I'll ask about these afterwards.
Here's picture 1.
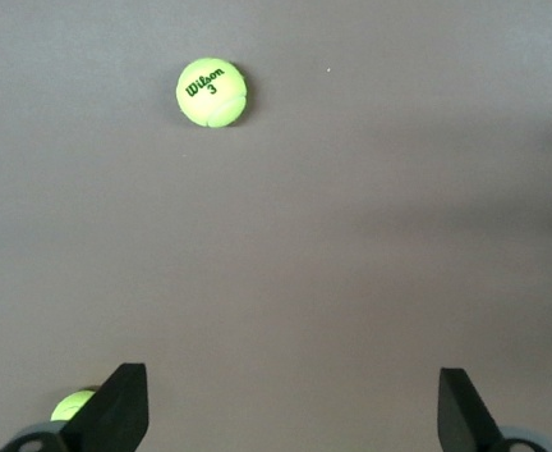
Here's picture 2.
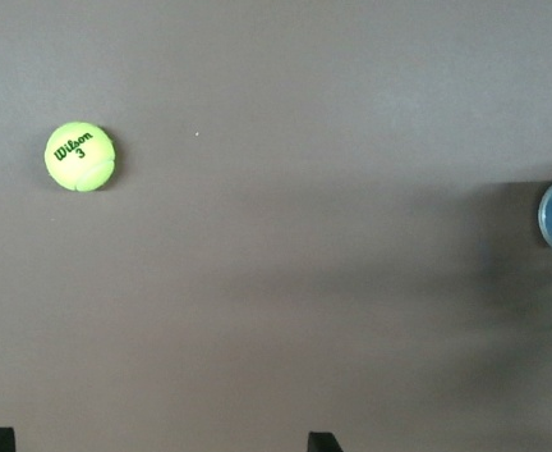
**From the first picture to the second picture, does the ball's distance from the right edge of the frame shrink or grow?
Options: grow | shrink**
grow

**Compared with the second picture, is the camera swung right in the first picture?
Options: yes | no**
no

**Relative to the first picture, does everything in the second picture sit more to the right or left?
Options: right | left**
left

